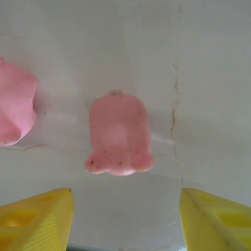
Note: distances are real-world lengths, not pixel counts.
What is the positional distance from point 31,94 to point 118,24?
5.5 cm

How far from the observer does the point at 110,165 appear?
97mm

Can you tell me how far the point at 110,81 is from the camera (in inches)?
4.25

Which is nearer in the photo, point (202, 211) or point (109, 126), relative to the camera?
point (202, 211)

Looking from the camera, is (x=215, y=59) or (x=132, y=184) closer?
(x=215, y=59)

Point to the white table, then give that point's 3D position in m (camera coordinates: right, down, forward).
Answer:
(229,78), at (0.053, -0.024, 0.104)

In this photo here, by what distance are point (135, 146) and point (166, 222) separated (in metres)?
0.080

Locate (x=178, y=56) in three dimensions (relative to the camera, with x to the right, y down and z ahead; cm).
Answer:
(2.6, -3.4, 10.1)

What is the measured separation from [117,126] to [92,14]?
0.178ft

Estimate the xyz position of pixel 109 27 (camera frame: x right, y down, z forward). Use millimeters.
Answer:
(-8, -47, 97)

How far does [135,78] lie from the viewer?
0.106 meters

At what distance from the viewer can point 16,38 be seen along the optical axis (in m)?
0.102

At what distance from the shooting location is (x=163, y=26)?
9.6 centimetres

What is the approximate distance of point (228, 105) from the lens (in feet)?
0.359

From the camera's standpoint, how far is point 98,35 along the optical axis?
99mm

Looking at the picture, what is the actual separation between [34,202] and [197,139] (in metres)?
0.089

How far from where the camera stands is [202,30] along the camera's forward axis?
0.314 ft

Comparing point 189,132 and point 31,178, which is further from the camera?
point 31,178
